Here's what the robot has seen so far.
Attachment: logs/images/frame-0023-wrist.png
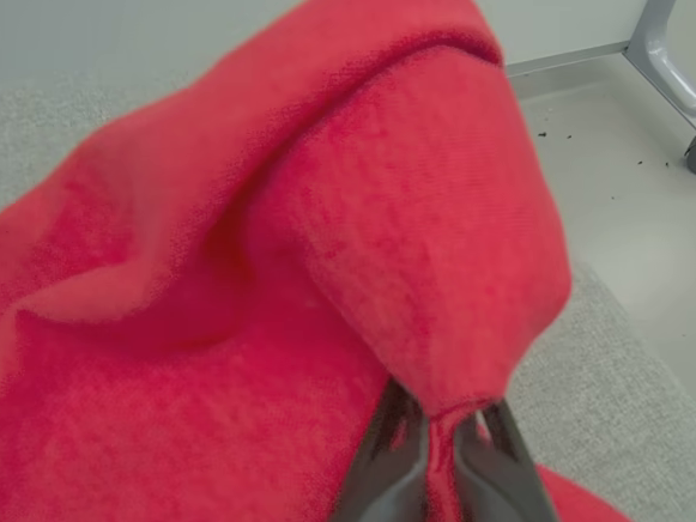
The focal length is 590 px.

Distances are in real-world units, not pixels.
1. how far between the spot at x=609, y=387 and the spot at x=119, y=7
about 527 millimetres
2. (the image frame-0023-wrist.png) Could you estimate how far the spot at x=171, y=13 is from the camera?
about 573 millimetres
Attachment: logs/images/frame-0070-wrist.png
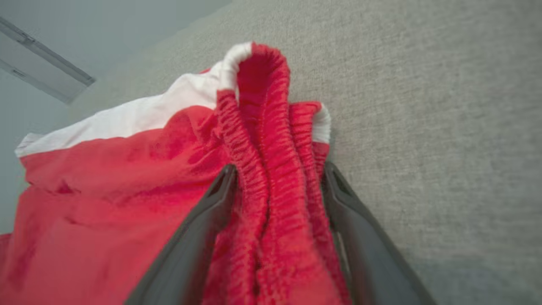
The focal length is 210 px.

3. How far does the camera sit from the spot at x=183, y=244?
about 65 millimetres
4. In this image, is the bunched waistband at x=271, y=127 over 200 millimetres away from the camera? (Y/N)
N
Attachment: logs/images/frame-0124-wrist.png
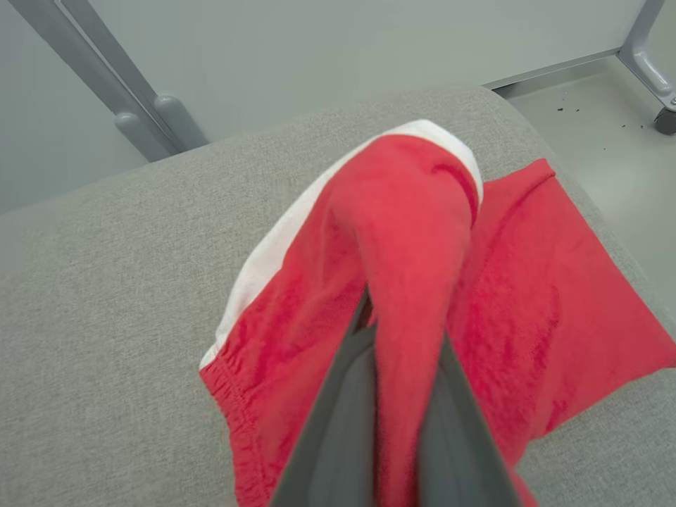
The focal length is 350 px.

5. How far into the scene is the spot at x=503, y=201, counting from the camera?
about 224 millimetres
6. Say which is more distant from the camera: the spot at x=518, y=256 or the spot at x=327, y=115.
the spot at x=327, y=115
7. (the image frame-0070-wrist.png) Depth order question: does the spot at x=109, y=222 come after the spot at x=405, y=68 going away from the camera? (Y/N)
Y
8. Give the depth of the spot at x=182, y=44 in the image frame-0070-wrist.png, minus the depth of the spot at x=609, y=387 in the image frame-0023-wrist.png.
37 millimetres
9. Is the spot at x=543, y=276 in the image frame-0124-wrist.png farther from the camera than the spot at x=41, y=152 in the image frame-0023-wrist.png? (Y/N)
N
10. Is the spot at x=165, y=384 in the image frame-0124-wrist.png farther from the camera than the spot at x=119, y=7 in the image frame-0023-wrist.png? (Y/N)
N
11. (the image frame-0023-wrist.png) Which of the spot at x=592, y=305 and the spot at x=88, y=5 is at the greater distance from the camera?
the spot at x=88, y=5
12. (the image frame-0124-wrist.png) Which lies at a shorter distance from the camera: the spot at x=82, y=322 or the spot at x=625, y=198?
the spot at x=82, y=322
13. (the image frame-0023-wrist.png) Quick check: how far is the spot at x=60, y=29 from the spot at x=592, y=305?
about 516 millimetres
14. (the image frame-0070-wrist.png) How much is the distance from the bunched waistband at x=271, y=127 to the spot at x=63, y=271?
about 159 millimetres
